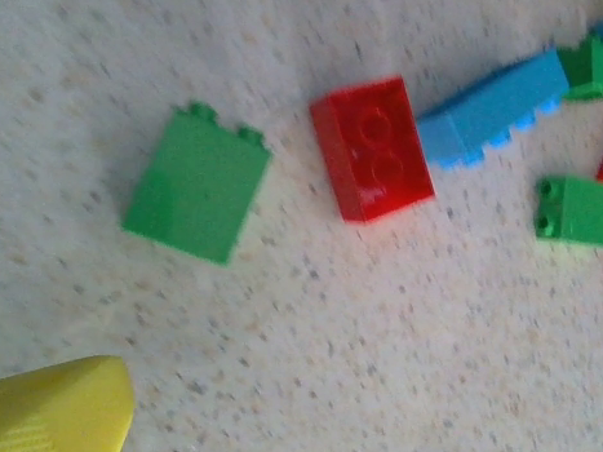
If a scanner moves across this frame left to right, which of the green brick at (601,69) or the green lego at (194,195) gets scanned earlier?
The green lego.

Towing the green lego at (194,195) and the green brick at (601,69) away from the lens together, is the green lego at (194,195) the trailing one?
Yes.

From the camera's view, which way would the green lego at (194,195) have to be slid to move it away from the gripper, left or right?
Left.

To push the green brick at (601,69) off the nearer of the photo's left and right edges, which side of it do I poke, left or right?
Left.

